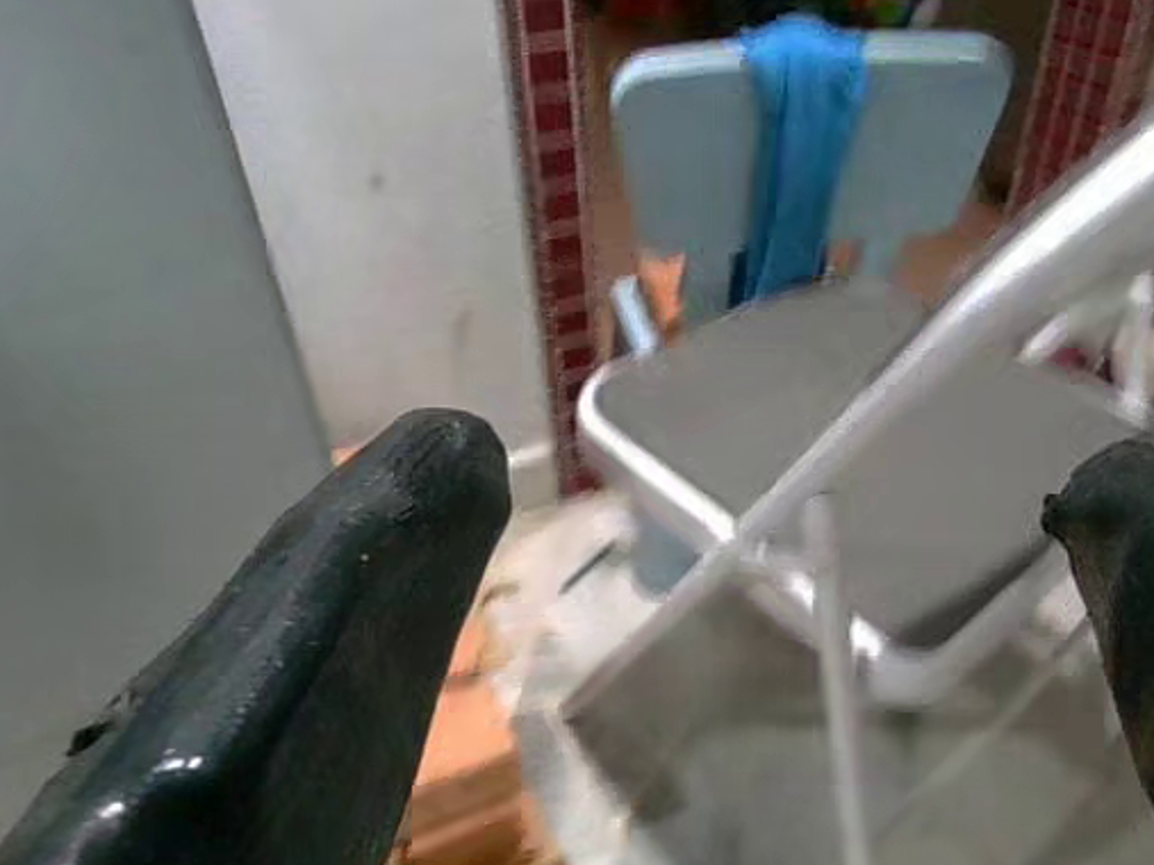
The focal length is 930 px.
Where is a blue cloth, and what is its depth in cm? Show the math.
Pixel: (800, 103)
Edge pixels: (795, 287), (802, 14)
Span in pixels = sqrt((802 - 795)**2 + (287 - 14)**2) = 273 px
Real span ~ 24.8 cm
Depth = focal length * real span / span in pixels = 930 * 24.8 / 273 = 84.5 cm
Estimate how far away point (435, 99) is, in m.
0.941
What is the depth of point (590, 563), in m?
1.194
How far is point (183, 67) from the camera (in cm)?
48.1
